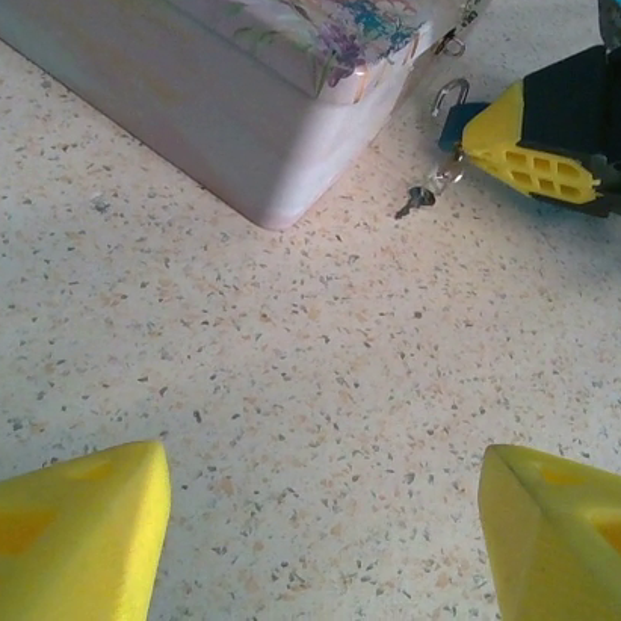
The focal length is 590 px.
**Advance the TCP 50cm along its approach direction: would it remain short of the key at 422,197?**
nope

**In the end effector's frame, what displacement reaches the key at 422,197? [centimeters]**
In the end effector's frame, the offset from the fingertips to the key at 422,197 is 4.9cm right, 3.6cm down and 21.3cm forward.

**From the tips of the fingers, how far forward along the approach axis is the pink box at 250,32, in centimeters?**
In the gripper's forward direction, the gap from the tips to the pink box at 250,32 measures 13.7cm.

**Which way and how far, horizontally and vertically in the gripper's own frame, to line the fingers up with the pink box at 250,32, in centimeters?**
In the gripper's own frame, pointing the fingers straight at the pink box at 250,32 calls for a shift of 2.5cm left and 5.1cm up.

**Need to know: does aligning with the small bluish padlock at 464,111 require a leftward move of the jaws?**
nope

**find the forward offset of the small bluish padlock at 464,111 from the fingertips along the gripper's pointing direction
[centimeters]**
The forward distance from the fingertips along the approach axis to the small bluish padlock at 464,111 is 23.5cm.

